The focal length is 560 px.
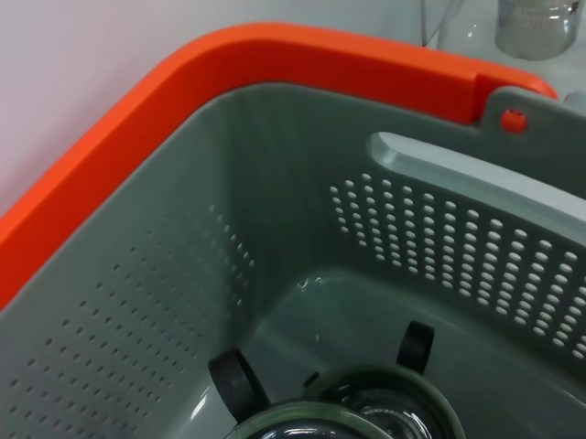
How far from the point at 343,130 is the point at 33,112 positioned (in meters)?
0.12

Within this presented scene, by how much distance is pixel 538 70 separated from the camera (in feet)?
1.35

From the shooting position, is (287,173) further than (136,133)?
Yes

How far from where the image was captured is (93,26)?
21.6 centimetres

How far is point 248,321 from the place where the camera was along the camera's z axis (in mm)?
359

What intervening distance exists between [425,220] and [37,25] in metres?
0.19

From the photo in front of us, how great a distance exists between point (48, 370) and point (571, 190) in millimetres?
219

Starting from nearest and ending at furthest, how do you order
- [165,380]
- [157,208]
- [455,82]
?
[455,82], [157,208], [165,380]

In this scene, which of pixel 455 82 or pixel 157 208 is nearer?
pixel 455 82

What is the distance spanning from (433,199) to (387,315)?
0.12 m

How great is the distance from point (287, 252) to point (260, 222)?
0.04m

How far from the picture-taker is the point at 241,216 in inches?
11.93

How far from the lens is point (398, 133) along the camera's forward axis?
226mm

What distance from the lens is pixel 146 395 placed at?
30.7 cm

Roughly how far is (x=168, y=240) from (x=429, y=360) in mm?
172

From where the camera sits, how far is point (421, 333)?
0.962ft

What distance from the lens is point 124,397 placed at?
292mm

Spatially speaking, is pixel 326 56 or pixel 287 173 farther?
pixel 287 173

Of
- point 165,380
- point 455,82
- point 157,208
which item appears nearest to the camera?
point 455,82

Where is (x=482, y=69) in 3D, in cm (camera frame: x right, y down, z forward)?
(6.4, -5.1, 18.5)

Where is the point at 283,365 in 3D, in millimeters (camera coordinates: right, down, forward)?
(-2, 90, 352)

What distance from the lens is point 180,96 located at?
9.01 inches

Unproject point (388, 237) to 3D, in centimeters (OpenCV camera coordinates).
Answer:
(5.6, 0.8, 30.6)
